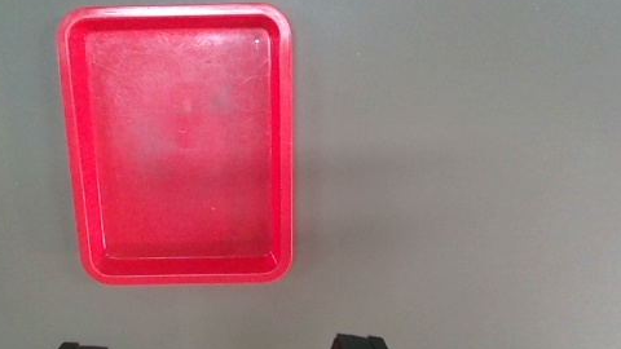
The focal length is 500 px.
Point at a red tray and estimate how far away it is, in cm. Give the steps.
Location: (177, 91)
Edge pixels: (174, 7), (177, 283)
Span in the image = sqrt((177 - 174)**2 + (283 - 7)**2) = 276 px
Actual span ~ 32.8 cm
Depth = focal length * actual span / span in the image = 500 * 32.8 / 276 = 59.4 cm
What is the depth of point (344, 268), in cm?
65.5
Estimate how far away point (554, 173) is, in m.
0.620
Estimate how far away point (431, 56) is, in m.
0.587
